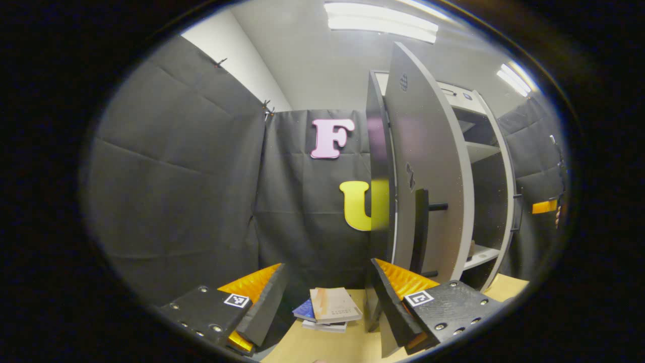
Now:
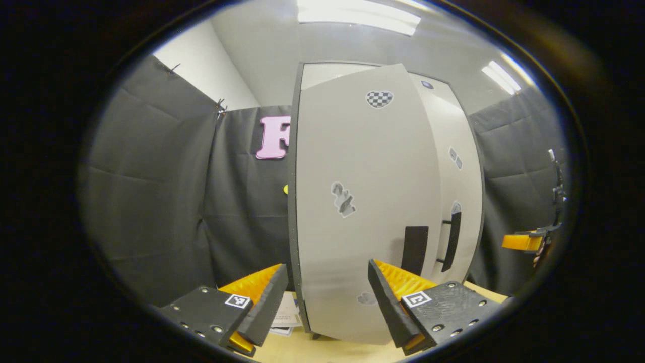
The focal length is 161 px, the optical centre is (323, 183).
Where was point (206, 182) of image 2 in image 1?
[257, 179]
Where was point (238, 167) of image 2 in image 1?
[293, 165]
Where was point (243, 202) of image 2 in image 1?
[299, 198]
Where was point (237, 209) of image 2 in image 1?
[291, 206]
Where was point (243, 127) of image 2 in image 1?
[294, 127]
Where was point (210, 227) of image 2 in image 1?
[259, 224]
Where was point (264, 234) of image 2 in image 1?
[319, 230]
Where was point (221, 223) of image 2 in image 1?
[273, 219]
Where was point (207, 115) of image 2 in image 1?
[256, 113]
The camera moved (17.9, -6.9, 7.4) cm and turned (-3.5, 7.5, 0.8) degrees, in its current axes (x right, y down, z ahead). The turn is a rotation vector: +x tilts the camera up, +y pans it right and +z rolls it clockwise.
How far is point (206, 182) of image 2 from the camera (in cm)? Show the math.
Same point in image 1: (257, 179)
Lens distortion: too large to triangulate
Estimated depth ~ 76.4 cm
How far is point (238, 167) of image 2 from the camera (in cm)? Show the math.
Same point in image 1: (293, 165)
Lens distortion: too large to triangulate
Estimated depth ~ 80.2 cm
